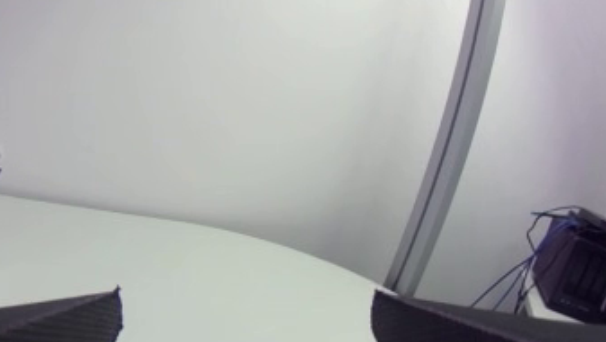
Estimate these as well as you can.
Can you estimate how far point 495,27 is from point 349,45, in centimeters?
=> 31.9
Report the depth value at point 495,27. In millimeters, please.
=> 657
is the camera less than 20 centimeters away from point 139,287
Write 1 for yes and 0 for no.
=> 0
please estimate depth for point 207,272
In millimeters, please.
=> 641
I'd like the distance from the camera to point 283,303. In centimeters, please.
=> 61.9
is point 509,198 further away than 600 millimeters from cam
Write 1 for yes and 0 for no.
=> 1
